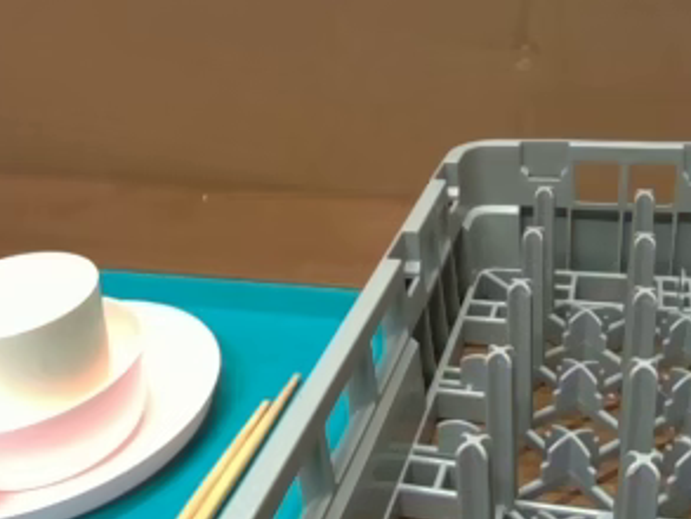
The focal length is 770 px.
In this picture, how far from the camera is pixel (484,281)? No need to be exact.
47 centimetres.
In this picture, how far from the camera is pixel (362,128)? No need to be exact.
66 centimetres.
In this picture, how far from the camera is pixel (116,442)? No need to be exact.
38 centimetres.
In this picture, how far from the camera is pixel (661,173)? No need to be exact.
45 centimetres.
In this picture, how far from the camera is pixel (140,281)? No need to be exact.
55 centimetres.
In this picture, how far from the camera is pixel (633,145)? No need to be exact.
44 centimetres.
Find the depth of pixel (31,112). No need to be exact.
82 centimetres.
